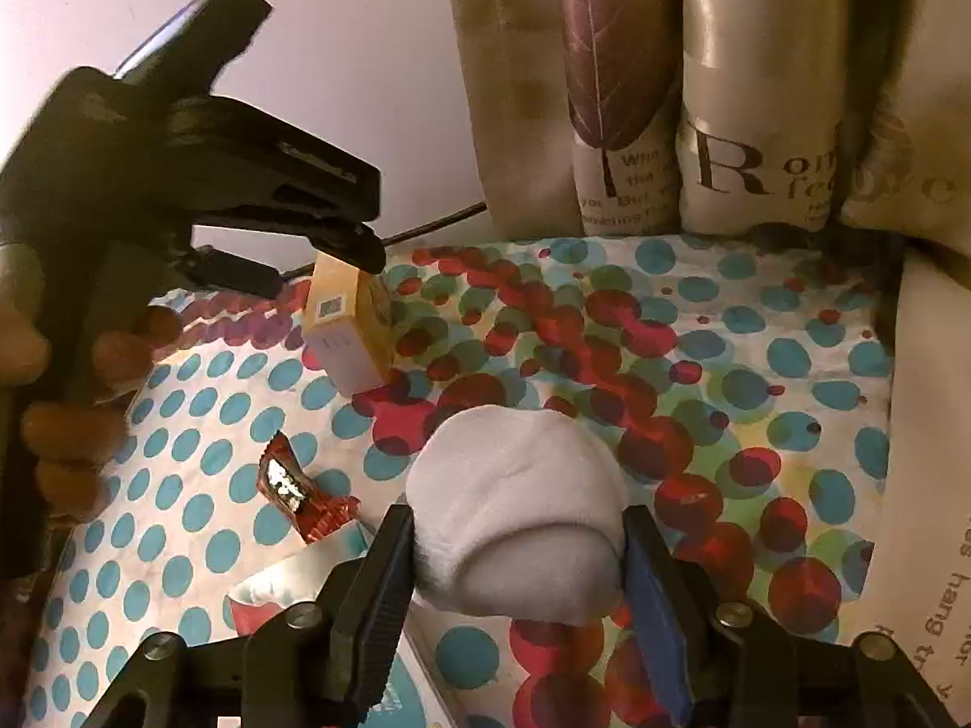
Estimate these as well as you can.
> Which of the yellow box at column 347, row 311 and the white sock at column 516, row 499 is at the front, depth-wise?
white sock
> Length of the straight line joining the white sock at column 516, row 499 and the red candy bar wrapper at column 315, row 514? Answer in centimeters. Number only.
13.2
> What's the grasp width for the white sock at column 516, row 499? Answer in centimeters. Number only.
4.9
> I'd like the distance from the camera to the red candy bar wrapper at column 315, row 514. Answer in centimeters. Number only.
20.2
